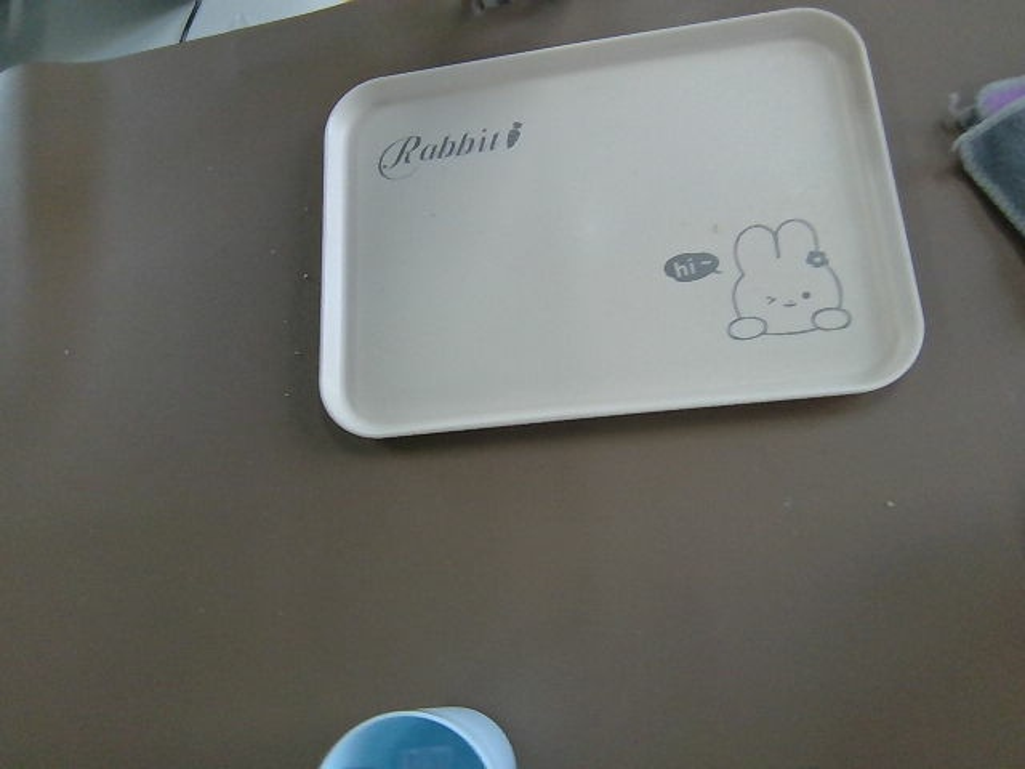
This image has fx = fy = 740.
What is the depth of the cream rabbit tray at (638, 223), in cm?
40.0
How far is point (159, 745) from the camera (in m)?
0.377
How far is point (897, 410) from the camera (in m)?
0.360
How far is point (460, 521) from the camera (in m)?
0.382
